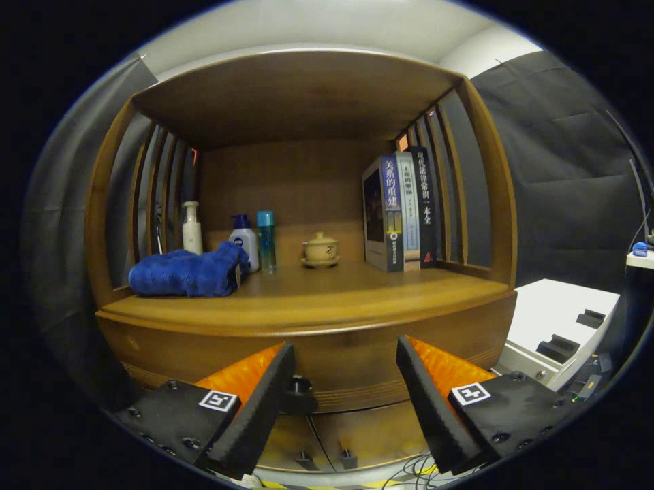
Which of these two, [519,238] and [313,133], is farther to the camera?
[519,238]

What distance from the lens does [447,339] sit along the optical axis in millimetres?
189

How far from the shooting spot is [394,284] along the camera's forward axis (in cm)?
29.7

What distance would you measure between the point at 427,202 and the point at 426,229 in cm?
5.8

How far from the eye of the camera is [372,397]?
0.185 m

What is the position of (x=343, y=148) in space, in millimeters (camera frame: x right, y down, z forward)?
(38, -296, 545)

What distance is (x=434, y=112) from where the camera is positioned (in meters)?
0.330

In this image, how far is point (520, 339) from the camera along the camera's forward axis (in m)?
0.247

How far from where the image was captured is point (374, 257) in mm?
469

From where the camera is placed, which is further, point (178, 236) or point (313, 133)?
point (313, 133)

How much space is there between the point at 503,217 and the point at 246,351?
337 mm

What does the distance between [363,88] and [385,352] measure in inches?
17.81

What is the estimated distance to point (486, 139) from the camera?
0.213 meters

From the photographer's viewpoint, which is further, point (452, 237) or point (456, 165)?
point (452, 237)

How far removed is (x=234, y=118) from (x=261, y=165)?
0.590ft

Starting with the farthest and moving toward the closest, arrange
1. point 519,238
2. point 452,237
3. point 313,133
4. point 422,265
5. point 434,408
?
point 519,238, point 313,133, point 422,265, point 452,237, point 434,408

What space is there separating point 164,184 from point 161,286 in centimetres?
25.8

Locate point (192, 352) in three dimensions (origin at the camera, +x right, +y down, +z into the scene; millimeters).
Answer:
(-141, 122, 172)

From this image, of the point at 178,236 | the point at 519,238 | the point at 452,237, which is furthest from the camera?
the point at 519,238

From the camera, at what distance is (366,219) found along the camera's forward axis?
52.4cm

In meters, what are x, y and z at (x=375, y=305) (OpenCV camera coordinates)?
(0.050, 0.072, 0.221)

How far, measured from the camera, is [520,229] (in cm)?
81.2

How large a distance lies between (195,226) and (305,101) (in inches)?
14.89
